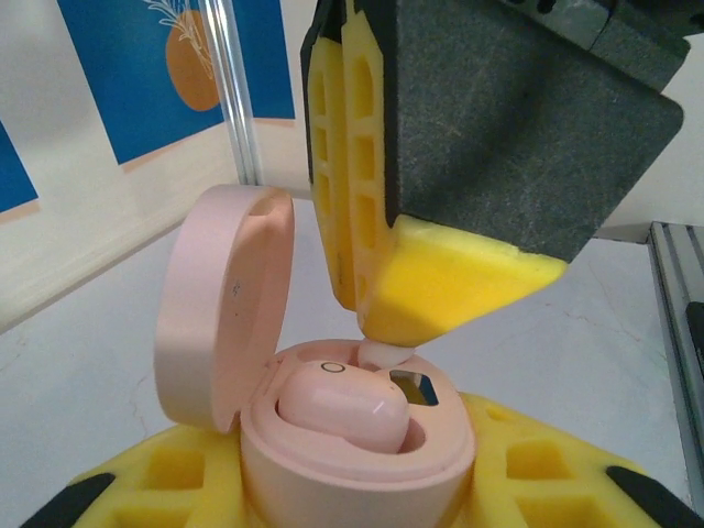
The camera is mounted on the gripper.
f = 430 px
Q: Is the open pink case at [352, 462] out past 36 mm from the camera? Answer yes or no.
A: Yes.
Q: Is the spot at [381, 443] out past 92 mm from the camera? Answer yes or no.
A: No.
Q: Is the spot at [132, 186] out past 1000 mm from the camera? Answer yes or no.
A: No.
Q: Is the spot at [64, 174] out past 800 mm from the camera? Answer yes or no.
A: No.
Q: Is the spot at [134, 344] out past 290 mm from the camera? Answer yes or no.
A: Yes.
